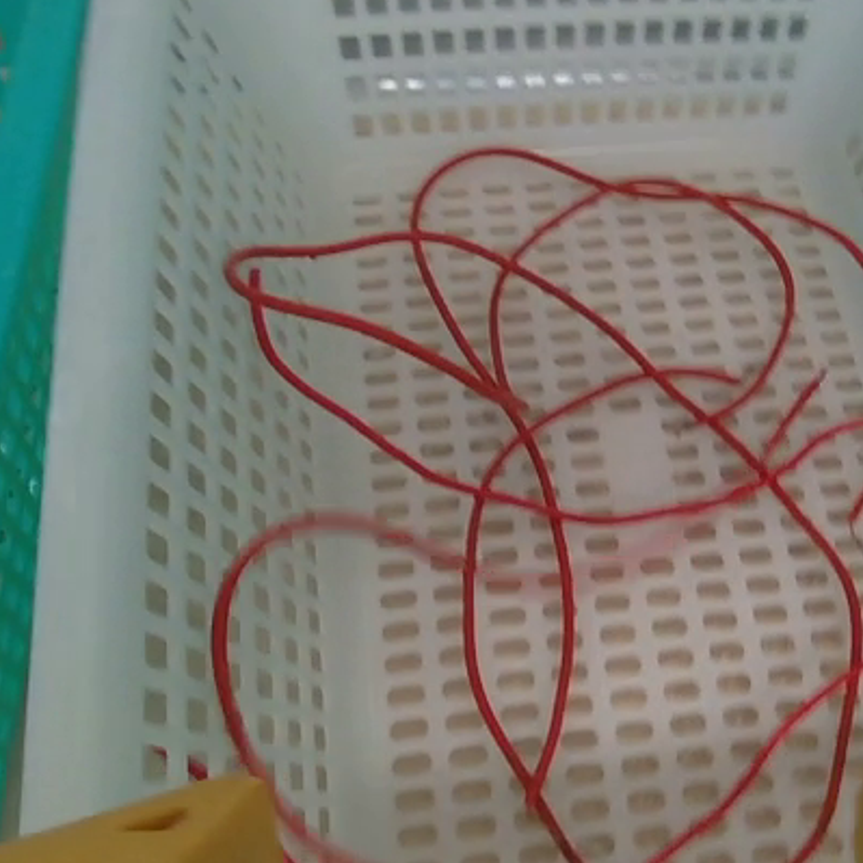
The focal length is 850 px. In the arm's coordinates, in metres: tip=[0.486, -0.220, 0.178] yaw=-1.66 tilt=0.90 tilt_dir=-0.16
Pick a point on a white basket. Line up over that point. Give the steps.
White basket: pixel (193, 418)
Going straight down, the gripper lands at: (506, 857)
Offset right in the image ≈ -0.077 m
Offset up in the image ≈ 0.088 m
Image right, in the arm's axes = (cos(yaw), sin(yaw)) = (cos(-1.66), sin(-1.66)) = (-0.089, -0.996)
Image up, in the arm's axes = (-sin(yaw), cos(yaw)) = (0.996, -0.089)
Move = offset right × image right + offset up × image up = -0.077 × (-0.089, -0.996) + 0.088 × (0.996, -0.089) = (0.095, 0.069) m
New position = tip + move = (0.486, -0.220) + (0.095, 0.069) = (0.581, -0.151) m
Distance to move = √(0.095² + 0.069²) = 0.117 m
Lined up already (within 0.02 m)? 0.117 ≥ 0.02, so no
